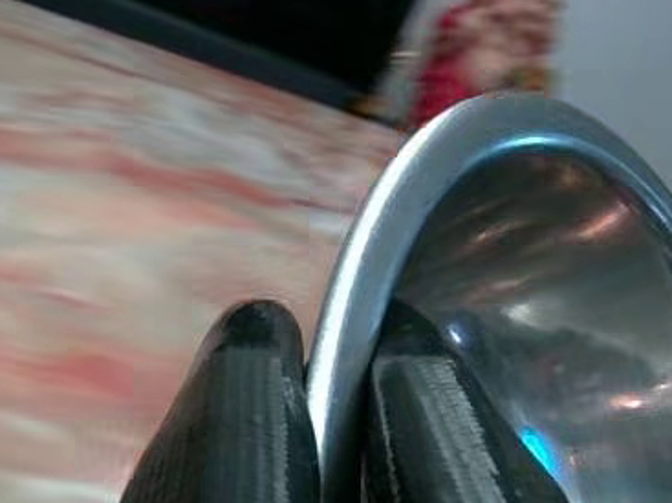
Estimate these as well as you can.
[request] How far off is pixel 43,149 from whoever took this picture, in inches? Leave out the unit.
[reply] 18.1
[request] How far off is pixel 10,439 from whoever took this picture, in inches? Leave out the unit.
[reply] 9.5
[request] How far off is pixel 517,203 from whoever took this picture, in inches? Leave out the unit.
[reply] 5.5
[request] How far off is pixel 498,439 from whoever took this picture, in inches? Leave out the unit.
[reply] 2.7
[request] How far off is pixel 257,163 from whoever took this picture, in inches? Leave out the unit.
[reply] 24.1
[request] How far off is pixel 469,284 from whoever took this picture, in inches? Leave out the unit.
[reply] 5.9
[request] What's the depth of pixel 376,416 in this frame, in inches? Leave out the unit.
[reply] 2.9
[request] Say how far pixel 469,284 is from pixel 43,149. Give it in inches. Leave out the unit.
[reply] 15.1
